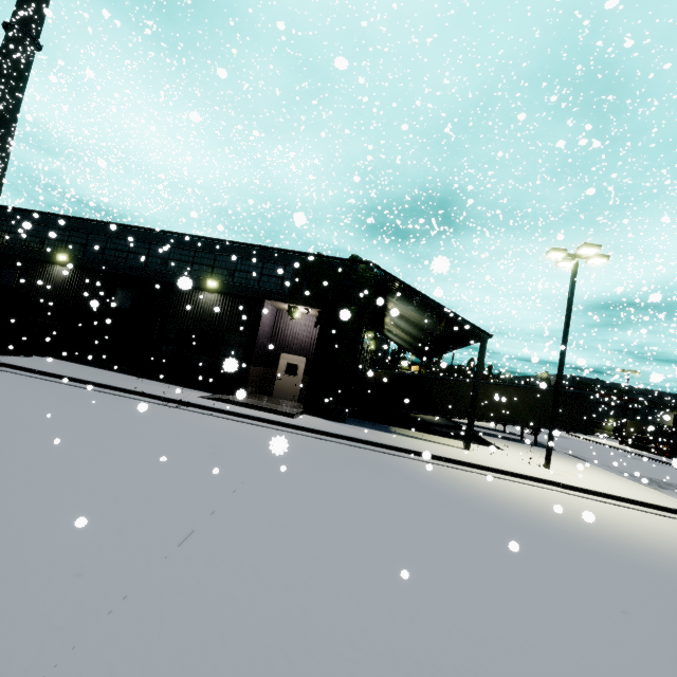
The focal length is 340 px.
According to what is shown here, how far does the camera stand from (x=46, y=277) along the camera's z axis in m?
19.0

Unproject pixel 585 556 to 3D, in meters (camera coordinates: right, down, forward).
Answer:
(4.95, 4.38, 6.79)

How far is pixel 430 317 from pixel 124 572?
1733 cm

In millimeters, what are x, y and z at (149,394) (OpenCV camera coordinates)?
(-7583, 2230, 13594)

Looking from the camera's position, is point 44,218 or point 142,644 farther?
point 44,218

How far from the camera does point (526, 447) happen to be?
68.2 feet

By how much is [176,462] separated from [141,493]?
174cm

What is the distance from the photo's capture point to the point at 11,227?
19.8 m

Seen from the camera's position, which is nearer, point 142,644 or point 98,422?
point 142,644

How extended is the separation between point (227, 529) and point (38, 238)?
22.9 metres

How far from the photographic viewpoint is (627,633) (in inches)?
179

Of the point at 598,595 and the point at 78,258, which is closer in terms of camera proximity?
the point at 598,595

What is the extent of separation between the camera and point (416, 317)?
68.9ft

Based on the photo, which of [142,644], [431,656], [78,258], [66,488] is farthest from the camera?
[78,258]

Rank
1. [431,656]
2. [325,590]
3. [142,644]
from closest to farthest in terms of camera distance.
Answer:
[142,644] < [431,656] < [325,590]

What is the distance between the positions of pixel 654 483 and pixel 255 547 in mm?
23463

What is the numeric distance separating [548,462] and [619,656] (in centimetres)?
1229

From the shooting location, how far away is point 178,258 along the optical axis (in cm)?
1830

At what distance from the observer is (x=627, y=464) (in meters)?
25.2

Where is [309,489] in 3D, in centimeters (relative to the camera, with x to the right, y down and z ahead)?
(-64, 332, 745)

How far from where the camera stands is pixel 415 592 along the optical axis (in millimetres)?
4488

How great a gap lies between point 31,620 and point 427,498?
7479mm

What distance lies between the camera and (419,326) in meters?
22.7
